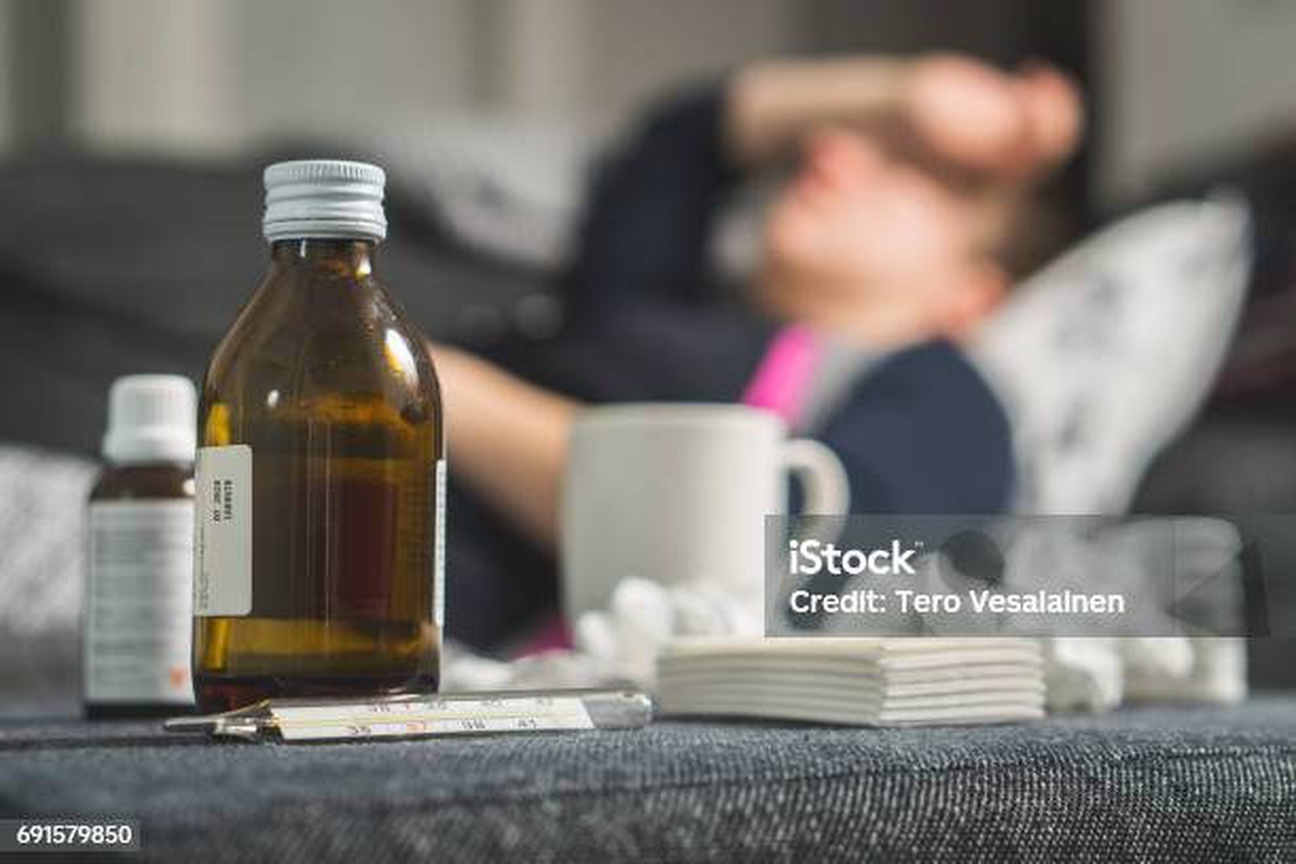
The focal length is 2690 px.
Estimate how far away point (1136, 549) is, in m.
0.753
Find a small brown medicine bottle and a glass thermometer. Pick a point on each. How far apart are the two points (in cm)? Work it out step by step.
Small brown medicine bottle: at (320, 466), depth: about 65.9 cm
Glass thermometer: at (426, 716), depth: about 64.2 cm
Difference across the image: about 6.5 cm
Depth difference = 65.9 - 64.2 = 1.7 cm
Straight-line distance = sqrt(difference across the image^2 + depth difference^2) = sqrt(6.5^2 + 1.7^2) = 6.7 cm
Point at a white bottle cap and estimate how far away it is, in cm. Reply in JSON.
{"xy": [325, 200], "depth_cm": 67.9}
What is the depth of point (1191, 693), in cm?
81.1
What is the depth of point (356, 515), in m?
0.661
